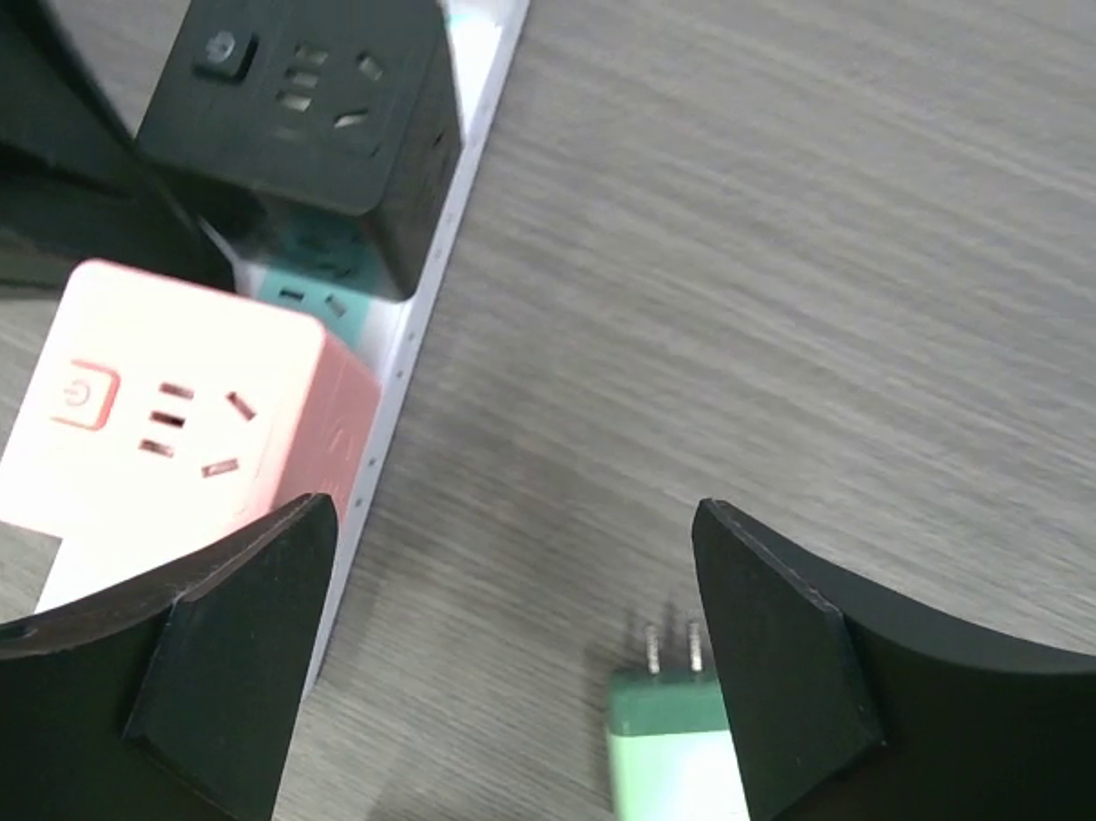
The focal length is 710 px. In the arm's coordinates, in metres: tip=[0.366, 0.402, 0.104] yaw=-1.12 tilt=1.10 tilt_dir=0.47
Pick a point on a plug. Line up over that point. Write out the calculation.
Plug: at (678, 796)
Going straight down, the gripper lands at: (522, 547)
Error right in the image ~ 0.042 m
Error up in the image ~ -0.068 m
Image right, in the arm's axes = (cos(yaw), sin(yaw)) = (cos(-1.12), sin(-1.12)) = (0.436, -0.900)
Image up, in the arm's axes = (-sin(yaw), cos(yaw)) = (0.900, 0.436)
Move = error right * image right + error up * image up = 0.042 * (0.436, -0.900) + (-0.068) * (0.900, 0.436) = (-0.043, -0.067) m
Goal = tip + move = (0.366, 0.402) + (-0.043, -0.067) = (0.323, 0.335) m
Length of the move = sqrt((-0.043)**2 + (-0.067)**2) = 0.080 m
Lined up before the move (within 0.02 m)? 0.080 >= 0.02, so no
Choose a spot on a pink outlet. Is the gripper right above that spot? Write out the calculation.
Pink outlet: at (187, 406)
Going straight down, the gripper lands at: (522, 547)
Error right in the image ~ -0.067 m
Error up in the image ~ 0.022 m
Image right, in the arm's axes = (cos(yaw), sin(yaw)) = (cos(-1.12), sin(-1.12)) = (0.436, -0.900)
Image up, in the arm's axes = (-sin(yaw), cos(yaw)) = (0.900, 0.436)
Move = error right * image right + error up * image up = -0.067 * (0.436, -0.900) + 0.022 * (0.900, 0.436) = (-0.009, 0.070) m
Goal = tip + move = (0.366, 0.402) + (-0.009, 0.070) = (0.357, 0.472) m
Length of the move = sqrt((-0.009)**2 + 0.070**2) = 0.071 m
Lined up (within 0.02 m)? 0.071 >= 0.02, so no
